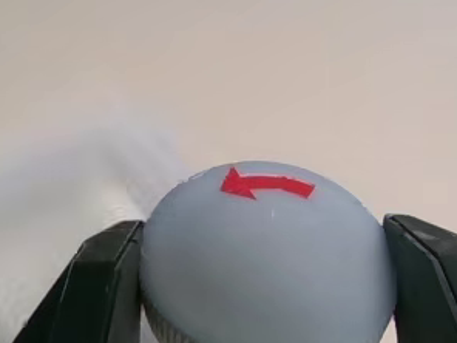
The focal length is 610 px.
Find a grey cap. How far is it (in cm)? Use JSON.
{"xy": [269, 274], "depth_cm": 11.3}
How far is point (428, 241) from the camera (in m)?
0.11
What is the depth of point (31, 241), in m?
0.27
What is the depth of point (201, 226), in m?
0.12
